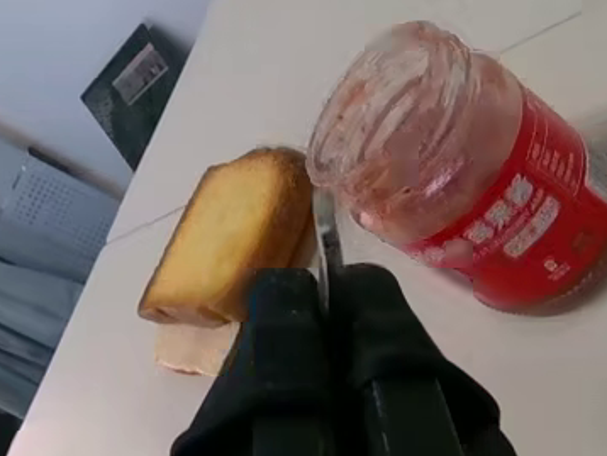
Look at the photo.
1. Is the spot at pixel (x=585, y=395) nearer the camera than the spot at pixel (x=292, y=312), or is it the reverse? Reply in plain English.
The spot at pixel (x=292, y=312) is closer.
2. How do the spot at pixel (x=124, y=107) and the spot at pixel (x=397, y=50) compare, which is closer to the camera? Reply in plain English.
Should be the spot at pixel (x=397, y=50).
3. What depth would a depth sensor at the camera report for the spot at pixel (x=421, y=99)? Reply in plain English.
Depth: 17.6 cm.
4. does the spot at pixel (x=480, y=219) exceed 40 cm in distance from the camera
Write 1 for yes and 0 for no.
0
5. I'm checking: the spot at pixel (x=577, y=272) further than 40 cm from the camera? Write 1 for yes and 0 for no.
0
